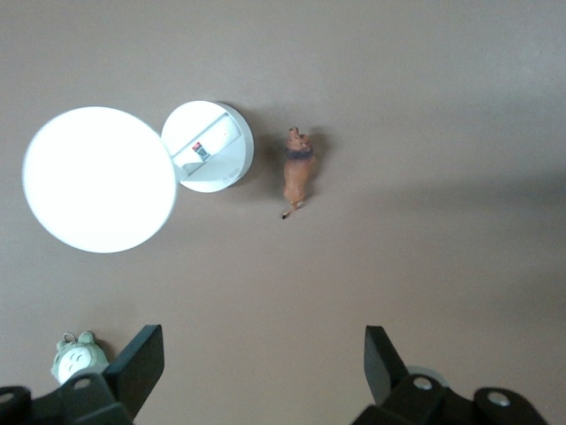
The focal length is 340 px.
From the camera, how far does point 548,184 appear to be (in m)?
0.41

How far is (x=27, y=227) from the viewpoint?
58.5 cm

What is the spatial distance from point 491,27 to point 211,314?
541 mm

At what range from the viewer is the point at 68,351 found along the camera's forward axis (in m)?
0.60

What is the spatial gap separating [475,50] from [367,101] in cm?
12.8

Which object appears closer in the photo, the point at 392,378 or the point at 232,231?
the point at 392,378

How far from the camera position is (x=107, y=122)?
264 millimetres

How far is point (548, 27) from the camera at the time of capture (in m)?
0.37

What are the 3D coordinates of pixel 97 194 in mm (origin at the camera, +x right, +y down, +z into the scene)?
(-150, -18, 272)

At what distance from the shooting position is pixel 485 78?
0.39 metres

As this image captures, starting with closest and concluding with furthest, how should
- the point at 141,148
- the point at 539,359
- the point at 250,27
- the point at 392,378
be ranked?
the point at 392,378 → the point at 141,148 → the point at 250,27 → the point at 539,359

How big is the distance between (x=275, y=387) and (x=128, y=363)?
52.1 centimetres

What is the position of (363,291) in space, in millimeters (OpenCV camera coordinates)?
(113, 109, 496)

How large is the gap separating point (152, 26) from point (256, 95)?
0.17 m

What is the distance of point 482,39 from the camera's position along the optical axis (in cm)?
38.0

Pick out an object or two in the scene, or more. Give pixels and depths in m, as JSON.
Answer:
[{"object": "grey-green plush", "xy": [77, 357], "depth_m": 0.586}, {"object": "statue", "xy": [297, 171], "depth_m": 0.403}]

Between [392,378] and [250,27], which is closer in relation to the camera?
[392,378]

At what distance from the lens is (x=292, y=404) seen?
0.58 meters
